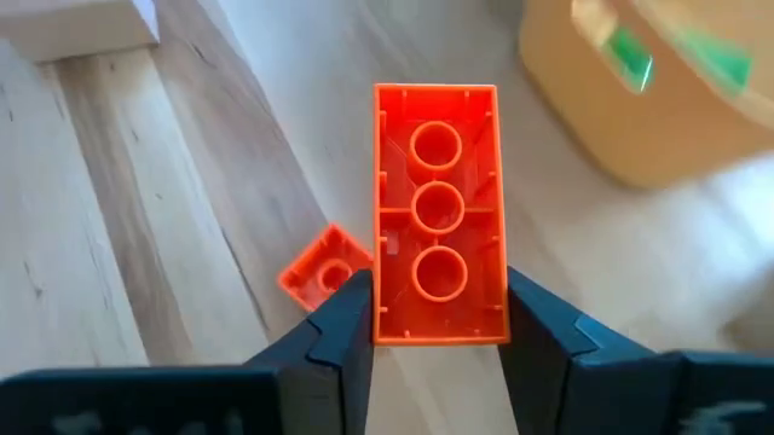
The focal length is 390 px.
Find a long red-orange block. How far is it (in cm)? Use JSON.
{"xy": [439, 265], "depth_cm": 9.7}
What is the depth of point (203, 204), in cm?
18.2
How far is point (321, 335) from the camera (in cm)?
6.8
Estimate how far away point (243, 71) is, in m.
0.210
